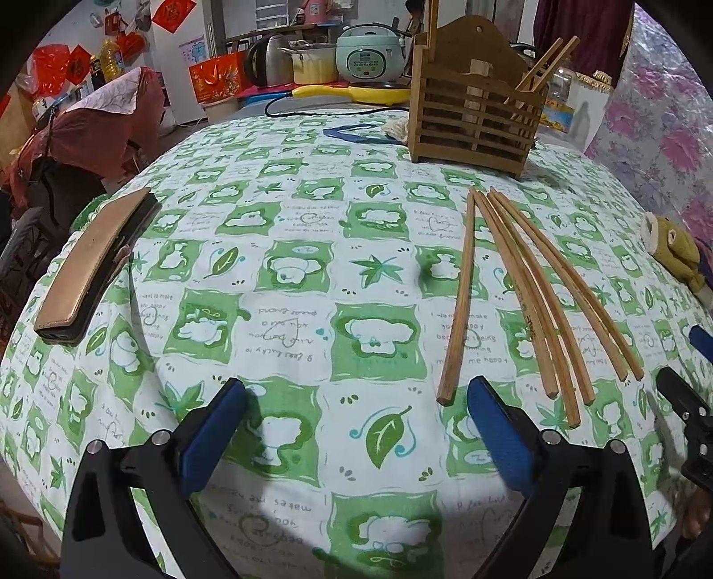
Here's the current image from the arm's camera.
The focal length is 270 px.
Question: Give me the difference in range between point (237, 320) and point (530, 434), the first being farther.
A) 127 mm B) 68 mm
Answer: B

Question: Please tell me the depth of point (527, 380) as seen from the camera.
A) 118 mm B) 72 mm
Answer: A

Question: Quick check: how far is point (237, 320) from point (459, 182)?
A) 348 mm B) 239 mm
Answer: B

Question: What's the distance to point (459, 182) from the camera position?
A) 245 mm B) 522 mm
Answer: A

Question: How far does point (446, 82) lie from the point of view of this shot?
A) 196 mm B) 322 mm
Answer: A

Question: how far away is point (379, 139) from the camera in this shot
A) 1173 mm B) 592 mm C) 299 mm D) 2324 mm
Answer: C

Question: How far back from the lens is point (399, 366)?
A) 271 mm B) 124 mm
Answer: B

